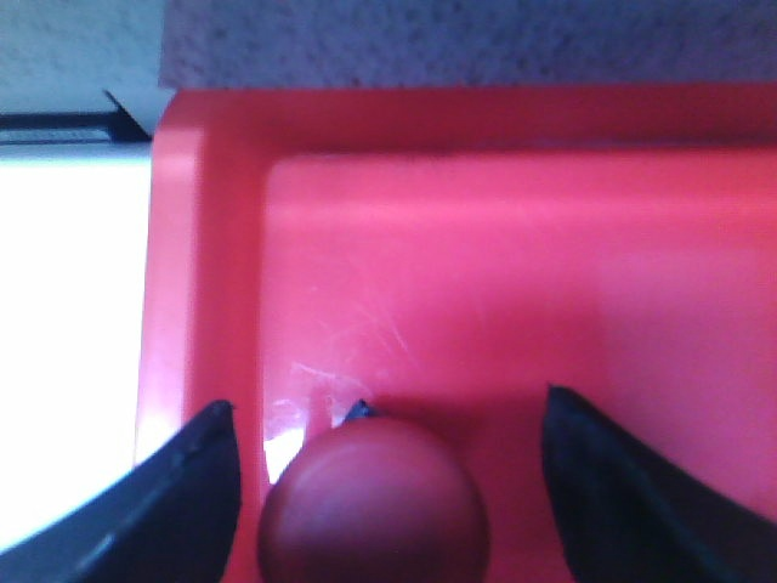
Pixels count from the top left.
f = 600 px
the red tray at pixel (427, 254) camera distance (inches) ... 7.3
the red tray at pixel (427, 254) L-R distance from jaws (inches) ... 0.4 right
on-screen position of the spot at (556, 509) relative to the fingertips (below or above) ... below
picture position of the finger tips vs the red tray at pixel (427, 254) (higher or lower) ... lower
